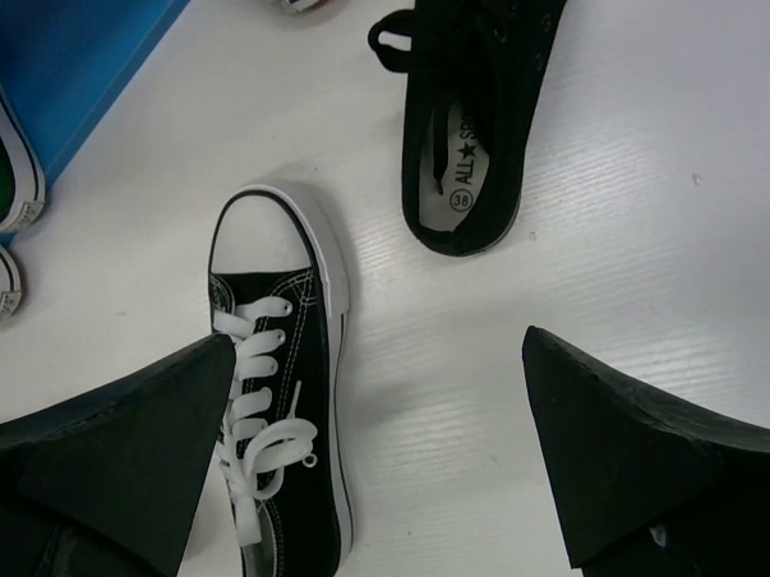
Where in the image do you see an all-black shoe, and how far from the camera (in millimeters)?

<482, 97>, 244 millimetres

